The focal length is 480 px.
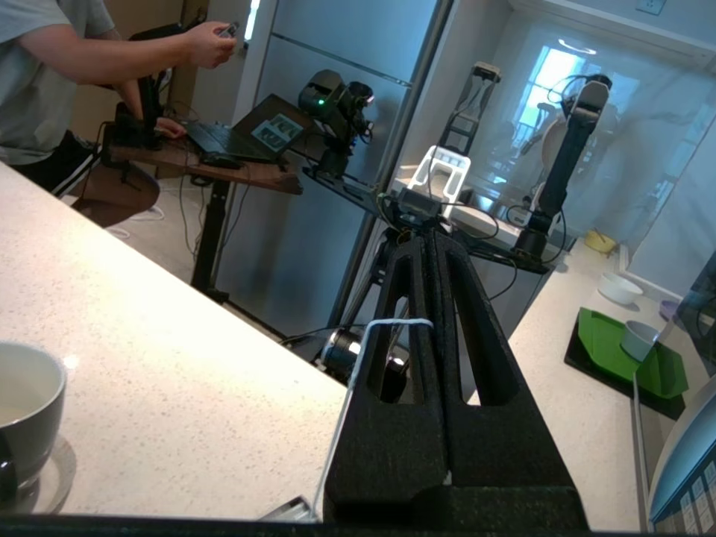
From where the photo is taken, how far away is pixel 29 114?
49.23 inches

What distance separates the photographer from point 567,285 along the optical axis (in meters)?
1.211

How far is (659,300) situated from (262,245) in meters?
1.412

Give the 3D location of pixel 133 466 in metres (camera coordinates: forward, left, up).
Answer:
(0.409, 0.185, -0.164)

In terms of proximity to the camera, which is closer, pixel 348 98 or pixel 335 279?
pixel 348 98

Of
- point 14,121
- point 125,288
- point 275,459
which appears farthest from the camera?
point 14,121

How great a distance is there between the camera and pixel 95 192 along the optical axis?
150.5cm

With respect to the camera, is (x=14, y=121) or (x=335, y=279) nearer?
(x=14, y=121)

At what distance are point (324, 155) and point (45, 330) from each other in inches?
41.82

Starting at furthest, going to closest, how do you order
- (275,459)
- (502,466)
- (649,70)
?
1. (649,70)
2. (275,459)
3. (502,466)

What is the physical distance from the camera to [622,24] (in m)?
1.458

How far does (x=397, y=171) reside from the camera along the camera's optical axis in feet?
5.627

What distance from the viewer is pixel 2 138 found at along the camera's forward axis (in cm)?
121.3

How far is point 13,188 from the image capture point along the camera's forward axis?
0.784m

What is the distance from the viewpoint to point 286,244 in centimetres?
189.8

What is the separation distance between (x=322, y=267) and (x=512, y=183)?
0.886 meters

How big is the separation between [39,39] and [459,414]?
1.319m

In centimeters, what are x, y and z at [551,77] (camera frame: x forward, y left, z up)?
(187.0, -77.3, 76.2)

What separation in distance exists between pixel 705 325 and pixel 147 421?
0.670 m

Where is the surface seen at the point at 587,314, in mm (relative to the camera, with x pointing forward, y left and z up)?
(976, -480, -95)

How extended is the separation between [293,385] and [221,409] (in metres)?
0.089

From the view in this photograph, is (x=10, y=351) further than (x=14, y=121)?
No

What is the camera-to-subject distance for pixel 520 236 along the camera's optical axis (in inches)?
53.58
